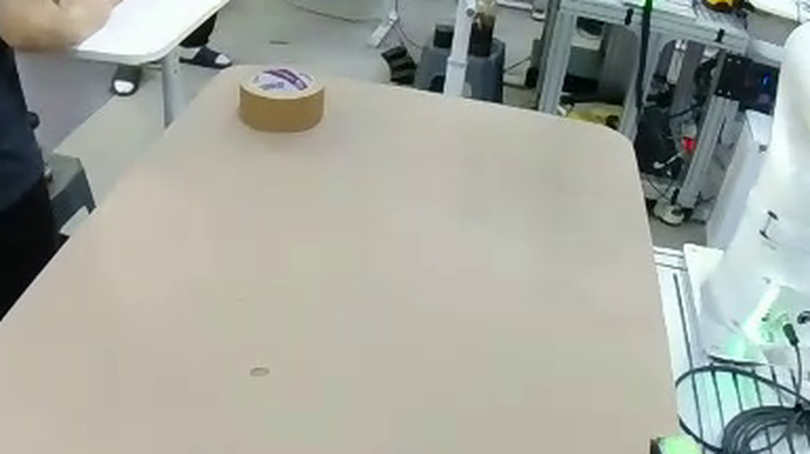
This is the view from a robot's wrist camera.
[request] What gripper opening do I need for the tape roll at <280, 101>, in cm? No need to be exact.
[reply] Approximately 11 centimeters
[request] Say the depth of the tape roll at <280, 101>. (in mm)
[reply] Approximately 918 millimeters
